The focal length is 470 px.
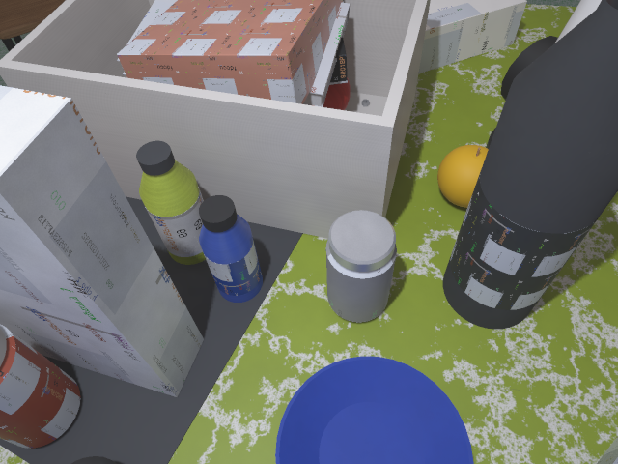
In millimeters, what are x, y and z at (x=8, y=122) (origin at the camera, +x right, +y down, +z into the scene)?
(-139, -51, 219)

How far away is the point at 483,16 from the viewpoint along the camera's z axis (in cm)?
65.6

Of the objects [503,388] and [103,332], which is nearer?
[103,332]

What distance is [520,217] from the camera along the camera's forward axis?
328 millimetres

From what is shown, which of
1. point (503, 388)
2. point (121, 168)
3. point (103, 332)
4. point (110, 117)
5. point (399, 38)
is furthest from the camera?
point (399, 38)

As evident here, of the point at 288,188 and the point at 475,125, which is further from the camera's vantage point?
the point at 475,125

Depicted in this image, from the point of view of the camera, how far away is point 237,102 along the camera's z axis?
0.401m

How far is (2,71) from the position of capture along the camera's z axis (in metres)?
0.453

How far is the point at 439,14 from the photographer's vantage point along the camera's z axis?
656mm

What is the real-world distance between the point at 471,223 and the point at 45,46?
456mm

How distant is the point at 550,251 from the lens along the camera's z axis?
34.6cm

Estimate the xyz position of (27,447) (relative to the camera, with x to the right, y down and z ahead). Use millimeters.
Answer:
(-236, 180, 397)

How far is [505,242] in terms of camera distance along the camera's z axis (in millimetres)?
353

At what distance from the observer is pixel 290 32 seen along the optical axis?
43.0 centimetres

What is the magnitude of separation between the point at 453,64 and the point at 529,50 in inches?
9.16

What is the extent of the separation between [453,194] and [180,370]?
12.89 inches

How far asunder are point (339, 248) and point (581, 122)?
0.627 ft
